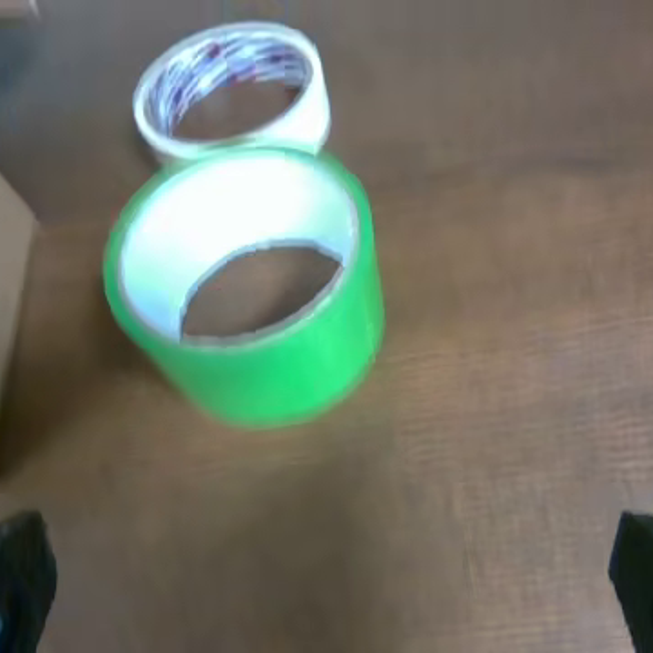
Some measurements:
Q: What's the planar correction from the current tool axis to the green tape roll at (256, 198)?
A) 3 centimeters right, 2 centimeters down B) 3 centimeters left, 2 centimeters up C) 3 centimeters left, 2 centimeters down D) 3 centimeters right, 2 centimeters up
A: B
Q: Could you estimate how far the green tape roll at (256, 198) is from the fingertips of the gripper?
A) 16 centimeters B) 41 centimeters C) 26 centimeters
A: A
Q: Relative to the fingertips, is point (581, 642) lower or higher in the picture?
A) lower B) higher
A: A
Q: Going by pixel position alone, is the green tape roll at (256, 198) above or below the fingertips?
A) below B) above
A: B
